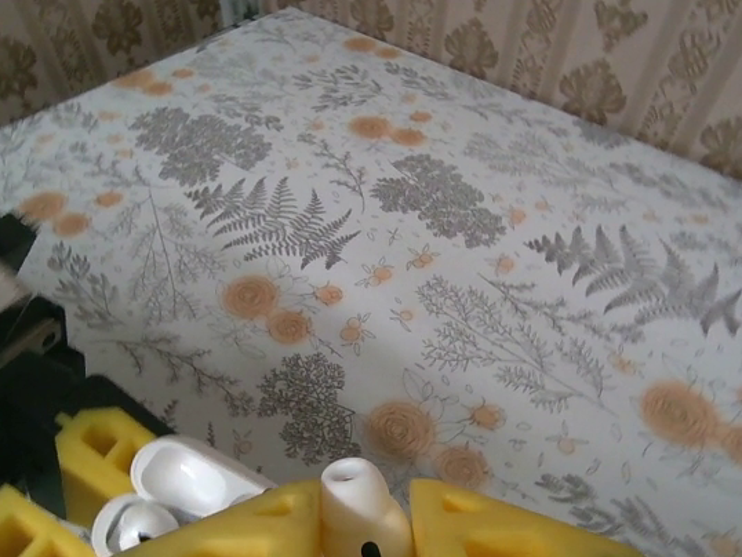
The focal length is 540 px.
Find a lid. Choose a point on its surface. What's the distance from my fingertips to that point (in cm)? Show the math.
Where the fingertips would meet: pixel (366, 505), depth ≈ 9.3 cm
Lid: pixel (177, 472), depth ≈ 15.9 cm
Ahead = object depth - fingertip depth = 15.9 - 9.3 = 6.6 cm
Right of the fingertips ≈ -5.5 cm
Down from the fingertips ≈ 1.5 cm
Straight-line distance = √(ahead² + right² + down²) = √(6.6² + (-5.5)² + 1.5²) = 8.7 cm
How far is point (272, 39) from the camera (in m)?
0.664
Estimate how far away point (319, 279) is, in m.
0.401
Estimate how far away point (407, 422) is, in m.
0.325
